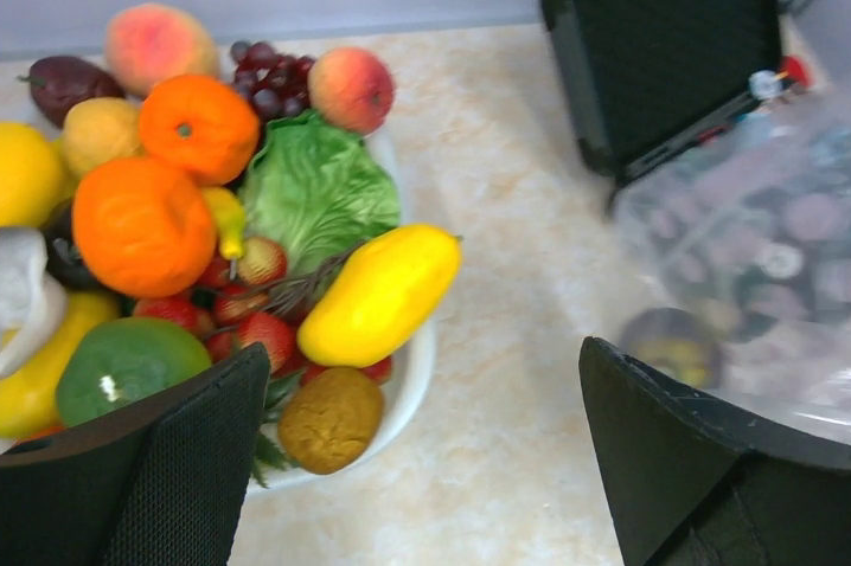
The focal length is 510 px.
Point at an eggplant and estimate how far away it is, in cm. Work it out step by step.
Location: (65, 79)
Endpoints: (33, 101), (102, 69)
Span in pixels = √((102 - 33)² + (101 - 69)²) = 76 px
Actual span ≈ 5.1 cm
Depth = focal length × actual span / span in pixels = 510 × 5.1 / 76 = 34.2 cm
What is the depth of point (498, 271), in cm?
54.7
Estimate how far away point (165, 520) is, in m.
0.088
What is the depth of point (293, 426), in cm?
28.3
